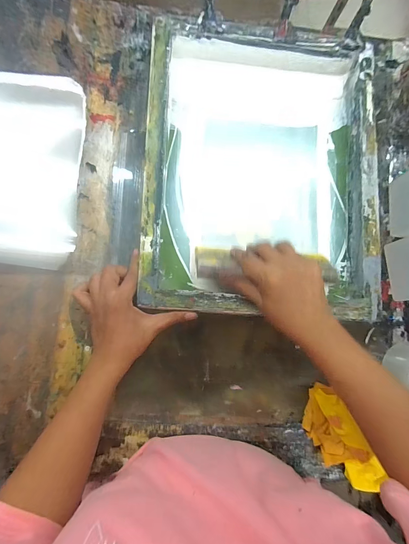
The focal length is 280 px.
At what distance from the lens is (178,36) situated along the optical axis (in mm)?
463

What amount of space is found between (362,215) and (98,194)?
408 millimetres

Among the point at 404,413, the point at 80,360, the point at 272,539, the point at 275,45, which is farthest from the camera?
the point at 275,45

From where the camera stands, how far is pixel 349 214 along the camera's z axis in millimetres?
470

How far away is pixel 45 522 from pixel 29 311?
0.261 m

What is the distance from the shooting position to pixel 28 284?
0.414 m

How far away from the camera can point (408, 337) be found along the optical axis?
450 millimetres

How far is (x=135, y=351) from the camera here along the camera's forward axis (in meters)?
0.381

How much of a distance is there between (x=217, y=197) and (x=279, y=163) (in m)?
0.120

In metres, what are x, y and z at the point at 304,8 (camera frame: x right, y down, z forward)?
(0.370, -0.972, 1.116)

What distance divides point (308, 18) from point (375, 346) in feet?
4.148

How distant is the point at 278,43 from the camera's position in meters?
0.472

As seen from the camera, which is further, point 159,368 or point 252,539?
point 159,368

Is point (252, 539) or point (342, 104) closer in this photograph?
point (252, 539)

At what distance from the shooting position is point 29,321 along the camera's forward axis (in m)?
0.408

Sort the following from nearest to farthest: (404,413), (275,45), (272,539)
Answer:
(272,539), (404,413), (275,45)

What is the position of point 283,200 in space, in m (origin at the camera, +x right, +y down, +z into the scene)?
(0.130, -0.116, 0.475)

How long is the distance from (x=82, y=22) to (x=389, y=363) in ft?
2.438

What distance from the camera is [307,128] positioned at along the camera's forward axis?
49.6cm

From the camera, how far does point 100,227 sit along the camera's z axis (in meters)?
0.439

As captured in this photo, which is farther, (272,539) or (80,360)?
(80,360)

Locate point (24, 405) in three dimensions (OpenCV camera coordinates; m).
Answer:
(-0.257, 0.192, 0.387)

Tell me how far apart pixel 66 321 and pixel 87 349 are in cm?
5.2
